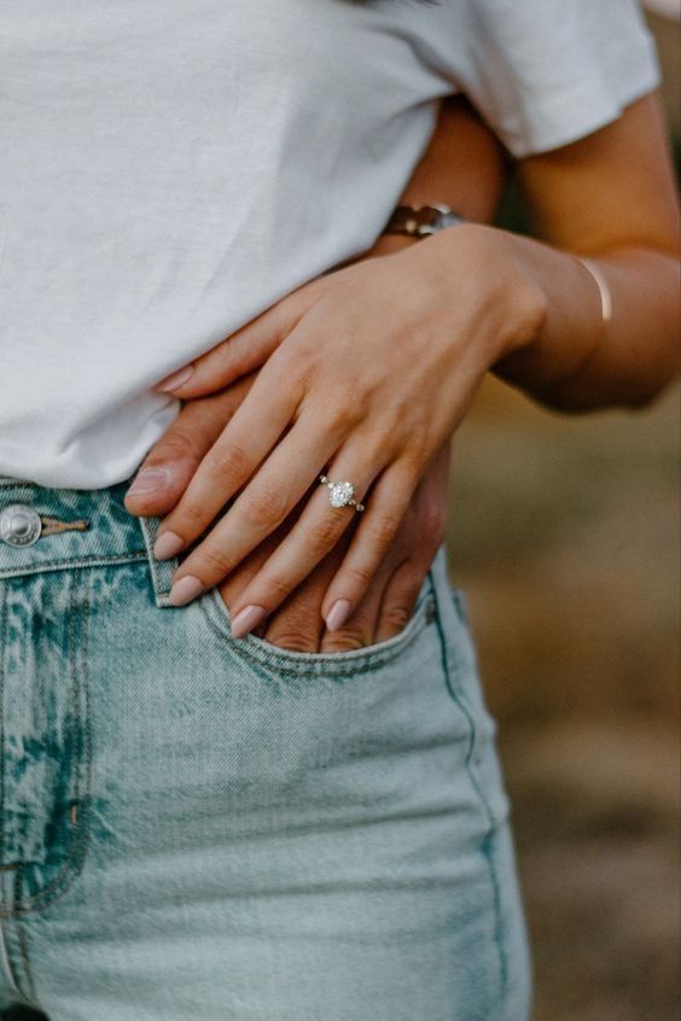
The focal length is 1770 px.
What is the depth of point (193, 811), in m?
0.62
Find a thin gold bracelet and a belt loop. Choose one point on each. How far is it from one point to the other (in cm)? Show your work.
Thin gold bracelet: at (600, 287), depth ≈ 71.3 cm
Belt loop: at (158, 565), depth ≈ 62.3 cm
Offset across the image ≈ 20.1 cm
Depth offset = 71.3 - 62.3 = 9.0 cm
Distance = √(offset across the image² + depth offset²) = √(20.1² + 9.0²) = 22.0 cm
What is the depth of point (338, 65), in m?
0.64
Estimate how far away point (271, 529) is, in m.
0.63
